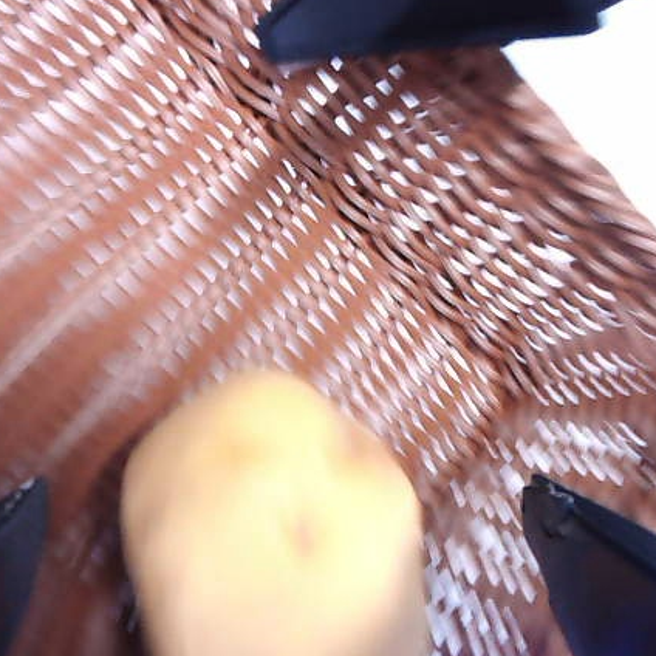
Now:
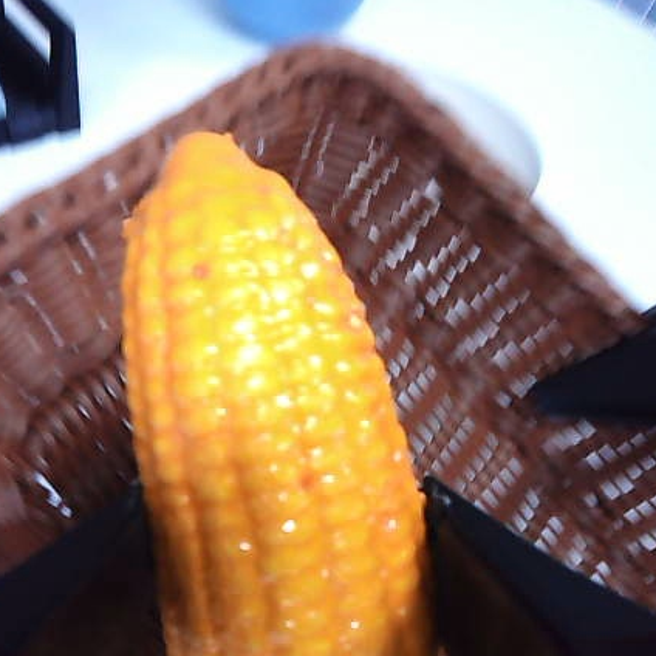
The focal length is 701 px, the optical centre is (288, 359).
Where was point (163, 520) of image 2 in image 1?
moved
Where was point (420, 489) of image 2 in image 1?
moved
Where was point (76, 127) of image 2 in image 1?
out of view
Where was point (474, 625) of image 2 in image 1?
on the gripper
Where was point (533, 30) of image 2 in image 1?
out of view
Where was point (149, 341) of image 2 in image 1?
moved
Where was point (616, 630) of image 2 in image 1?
on the gripper
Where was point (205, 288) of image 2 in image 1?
out of view
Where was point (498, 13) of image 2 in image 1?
out of view
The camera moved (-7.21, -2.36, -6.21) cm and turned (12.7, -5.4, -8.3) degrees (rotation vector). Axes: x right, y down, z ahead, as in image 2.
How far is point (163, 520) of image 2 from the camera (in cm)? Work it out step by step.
In image 1: it moved, so can't triangulate
Depth by eye ≈ 11.6 cm
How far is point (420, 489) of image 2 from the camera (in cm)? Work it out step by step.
In image 1: it moved, so can't triangulate
Depth by eye ≈ 12.6 cm
